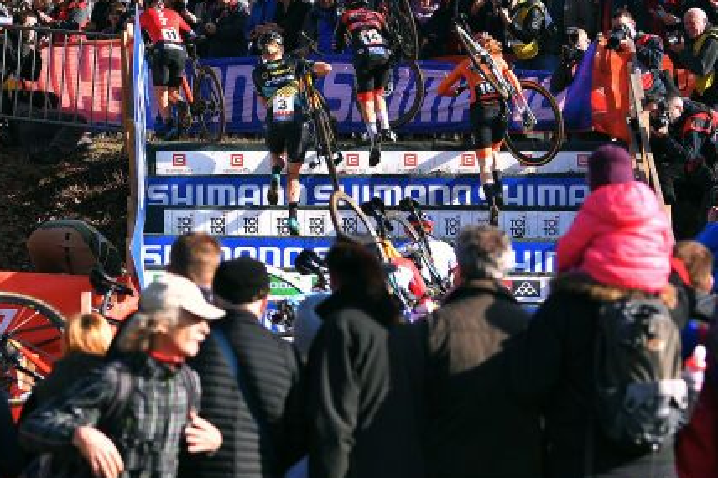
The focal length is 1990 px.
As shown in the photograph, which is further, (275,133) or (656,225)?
(275,133)

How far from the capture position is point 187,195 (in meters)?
19.9

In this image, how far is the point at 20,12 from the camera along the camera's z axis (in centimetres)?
2340

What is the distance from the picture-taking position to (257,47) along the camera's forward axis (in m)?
19.6

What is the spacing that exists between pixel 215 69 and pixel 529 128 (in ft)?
11.9

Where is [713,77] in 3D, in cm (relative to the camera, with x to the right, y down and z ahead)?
(339, -154, 1901)

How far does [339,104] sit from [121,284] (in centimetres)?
765

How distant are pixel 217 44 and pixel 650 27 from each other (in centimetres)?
523

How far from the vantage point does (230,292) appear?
720 centimetres

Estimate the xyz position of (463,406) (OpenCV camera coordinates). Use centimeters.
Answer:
(38, 61, 723)

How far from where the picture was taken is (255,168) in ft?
65.8

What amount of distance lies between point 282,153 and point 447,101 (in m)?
2.46

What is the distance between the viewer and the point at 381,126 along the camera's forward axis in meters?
20.3

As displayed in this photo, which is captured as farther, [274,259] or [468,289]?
[274,259]

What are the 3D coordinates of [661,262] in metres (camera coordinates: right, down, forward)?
(1.10, 0.09, 7.20)

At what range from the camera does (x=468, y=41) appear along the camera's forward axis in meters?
19.6

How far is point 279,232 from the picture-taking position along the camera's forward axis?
19174 millimetres

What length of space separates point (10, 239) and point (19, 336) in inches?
301

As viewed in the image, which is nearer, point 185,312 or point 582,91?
point 185,312

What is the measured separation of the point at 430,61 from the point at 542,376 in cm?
1459

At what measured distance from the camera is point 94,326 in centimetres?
756
